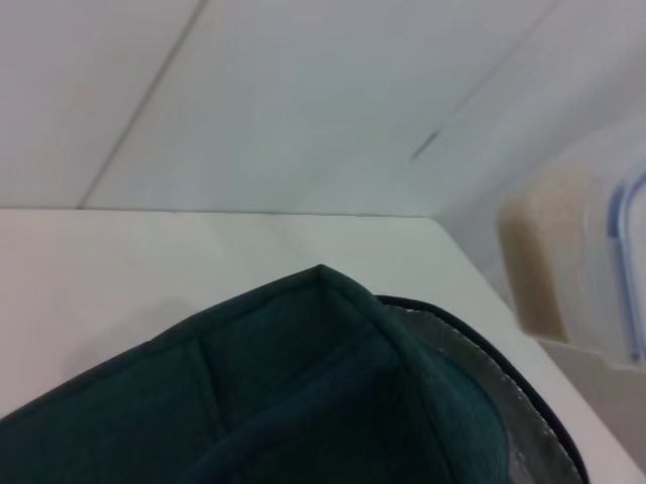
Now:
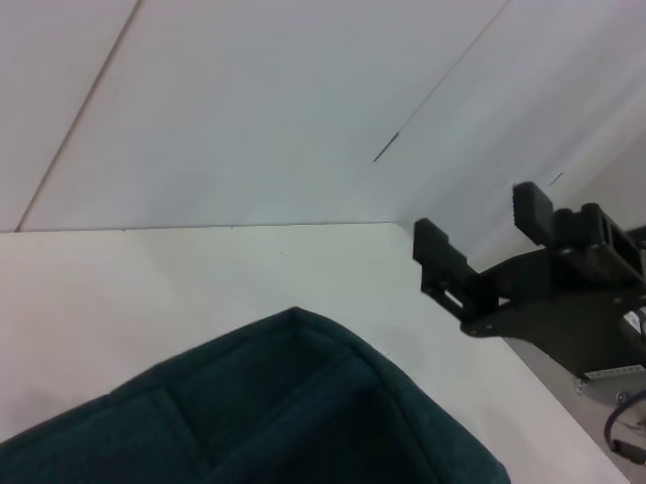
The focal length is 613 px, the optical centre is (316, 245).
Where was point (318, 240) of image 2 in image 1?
[355, 231]
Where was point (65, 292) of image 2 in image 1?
[119, 266]
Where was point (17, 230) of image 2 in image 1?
[80, 207]
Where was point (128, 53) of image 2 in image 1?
[186, 49]
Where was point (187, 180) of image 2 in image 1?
[233, 168]
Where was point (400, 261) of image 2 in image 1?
[434, 256]
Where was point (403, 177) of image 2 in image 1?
[441, 174]
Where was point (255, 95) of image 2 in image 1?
[300, 90]
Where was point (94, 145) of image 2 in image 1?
[151, 132]
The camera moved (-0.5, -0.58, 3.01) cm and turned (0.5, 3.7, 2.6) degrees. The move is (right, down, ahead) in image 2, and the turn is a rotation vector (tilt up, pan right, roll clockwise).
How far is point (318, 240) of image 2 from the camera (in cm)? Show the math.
In image 1: (355, 231)
Lens distortion: small
Corrected for the turn = (355, 231) rotated by (-0.5, -3.7, -2.6) degrees = (315, 236)
Disparity in y = 236 - 240 = -4 px, too small to triangulate
Estimated depth ~ 72.9 cm
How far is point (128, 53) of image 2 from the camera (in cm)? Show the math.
In image 1: (186, 49)
Lens distortion: small
Corrected for the turn = (186, 49) rotated by (-0.5, -3.7, -2.6) degrees = (136, 59)
Disparity in x = 136 - 128 = 8 px, too small to triangulate
Estimated depth ~ 37.2 cm
